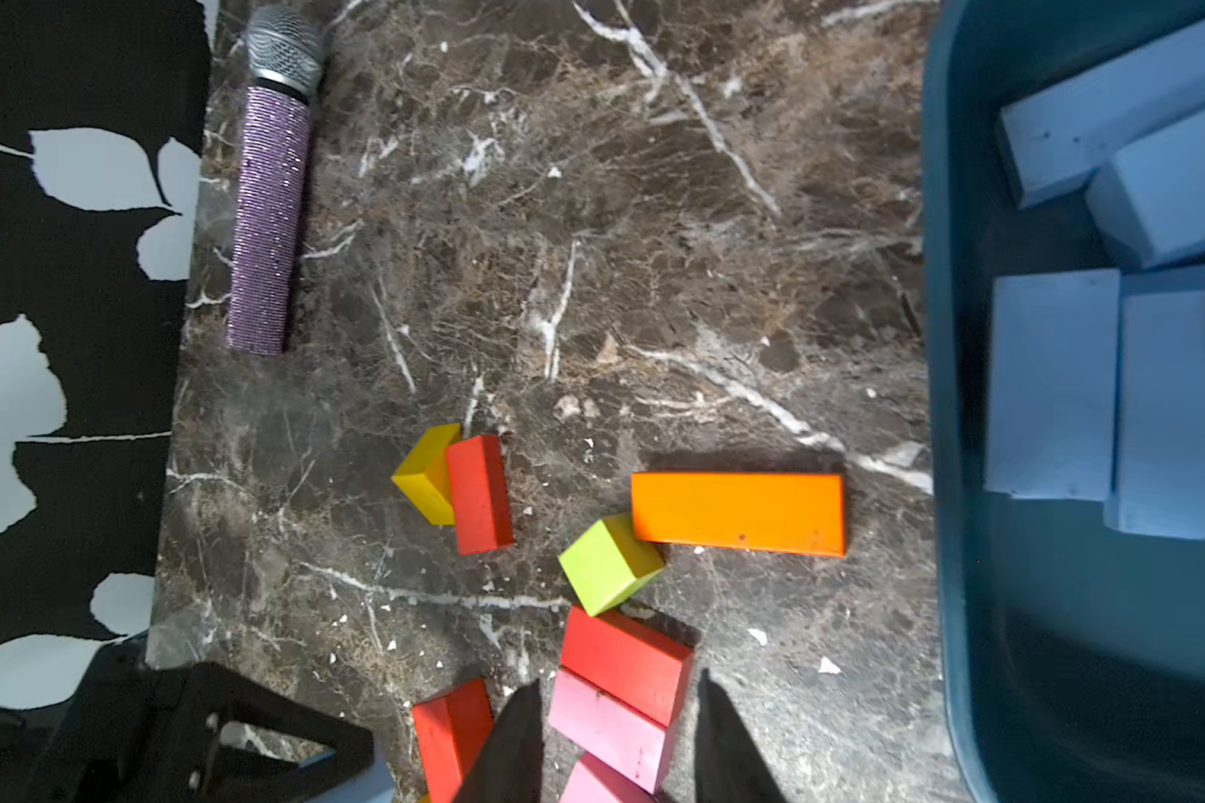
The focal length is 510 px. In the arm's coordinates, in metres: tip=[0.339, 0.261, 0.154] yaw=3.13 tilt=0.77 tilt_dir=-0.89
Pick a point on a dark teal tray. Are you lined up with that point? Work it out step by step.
Dark teal tray: at (1146, 662)
Where the gripper would land if lowered vertically: (786, 580)
Offset right in the image ≈ 0.106 m
Offset up in the image ≈ -0.011 m
Image right, in the arm's axes = (cos(yaw), sin(yaw)) = (cos(3.13), sin(3.13)) = (-1.000, 0.012)
Image up, in the arm's axes = (-sin(yaw), cos(yaw)) = (-0.012, -1.000)
Move = offset right × image right + offset up × image up = 0.106 × (-1.000, 0.012) + (-0.011) × (-0.012, -1.000) = (-0.106, 0.012) m
New position = tip + move = (0.339, 0.261) + (-0.106, 0.012) = (0.233, 0.273) m
Length of the move = √((-0.106)² + 0.012²) = 0.107 m
Lined up (within 0.02 m)? 0.107 ≥ 0.02, so no
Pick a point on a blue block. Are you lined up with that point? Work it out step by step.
Blue block: at (1054, 314)
Where the gripper would land if lowered vertically: (786, 580)
Offset right in the image ≈ 0.085 m
Offset up in the image ≈ 0.084 m
Image right, in the arm's axes = (cos(yaw), sin(yaw)) = (cos(3.13), sin(3.13)) = (-1.000, 0.012)
Image up, in the arm's axes = (-sin(yaw), cos(yaw)) = (-0.012, -1.000)
Move = offset right × image right + offset up × image up = 0.085 × (-1.000, 0.012) + 0.084 × (-0.012, -1.000) = (-0.086, -0.083) m
New position = tip + move = (0.339, 0.261) + (-0.086, -0.083) = (0.253, 0.178) m
Length of the move = √((-0.086)² + (-0.083)²) = 0.120 m
Lined up (within 0.02 m)? 0.120 ≥ 0.02, so no
